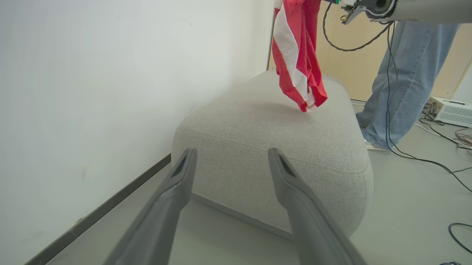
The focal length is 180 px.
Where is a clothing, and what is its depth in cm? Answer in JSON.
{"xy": [422, 41], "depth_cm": 76.0}
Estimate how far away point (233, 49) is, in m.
1.246
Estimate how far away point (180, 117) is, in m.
0.902
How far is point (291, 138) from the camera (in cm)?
45.8
